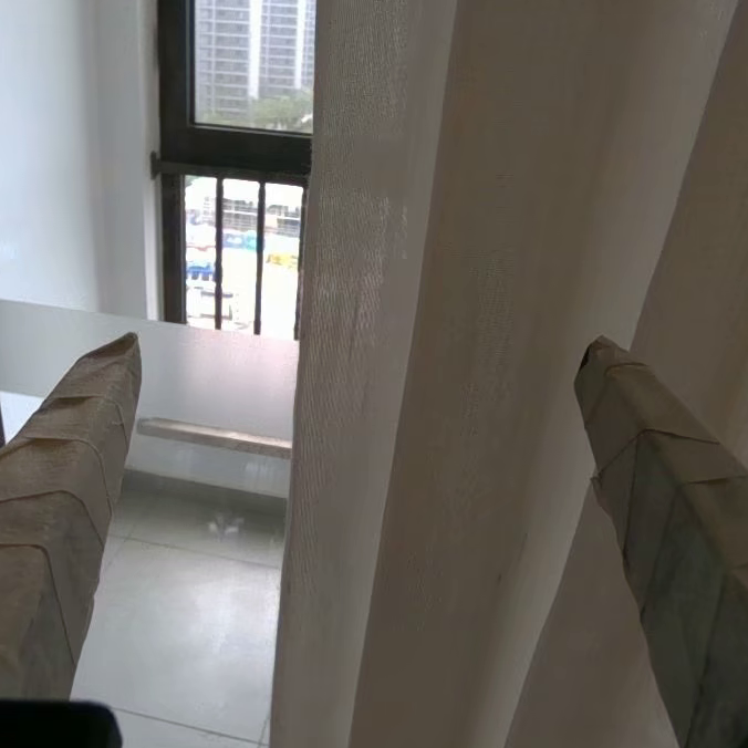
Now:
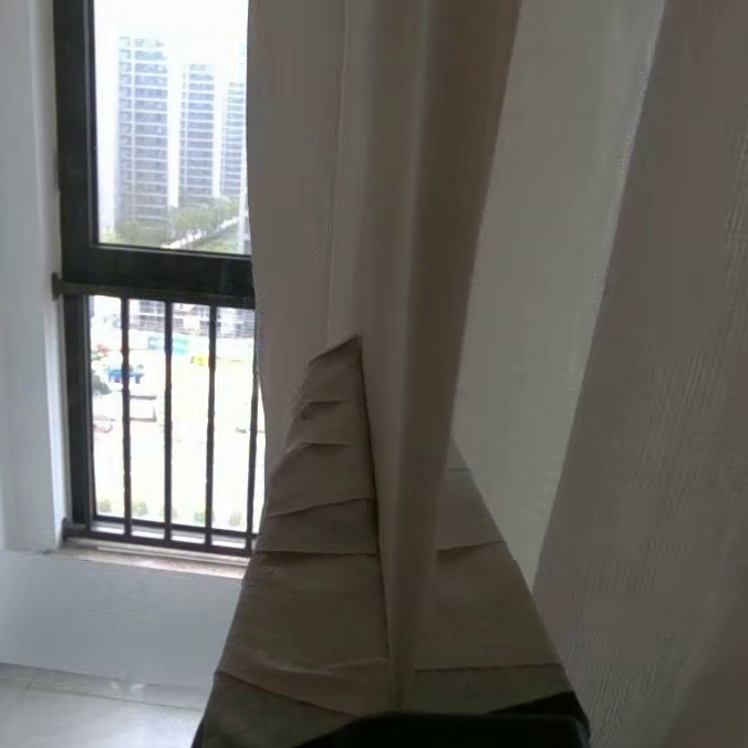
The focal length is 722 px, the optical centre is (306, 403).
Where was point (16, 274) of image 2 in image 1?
[116, 155]
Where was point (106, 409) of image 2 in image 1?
[198, 290]
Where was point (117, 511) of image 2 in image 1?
hidden
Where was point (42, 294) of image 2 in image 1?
[142, 173]
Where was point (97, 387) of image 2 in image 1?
[190, 268]
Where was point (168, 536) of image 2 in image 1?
hidden
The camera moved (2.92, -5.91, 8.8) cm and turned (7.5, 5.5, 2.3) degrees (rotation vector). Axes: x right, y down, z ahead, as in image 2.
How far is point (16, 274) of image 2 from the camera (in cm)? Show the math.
In image 1: (116, 155)
Lens distortion: small
Without the rotation = (116, 155) rotated by (-7.5, -5.5, -2.3) degrees = (40, 260)
Parallax in x = 40 - 16 = 24 px
Pixels from centre = 40 - 306 = -266 px
Depth = (focal length × move right - pixels from centre × move ahead) / parallax = (722 × 2.92 - (-266) × 8.8) / 24 = (2108.24 - (-2340.8)) / 24 = 4449.04 / 24 = 185.4 cm
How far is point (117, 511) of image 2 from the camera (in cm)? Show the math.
In image 1: hidden, so can't triangulate
Depth ≈ 218.3 cm
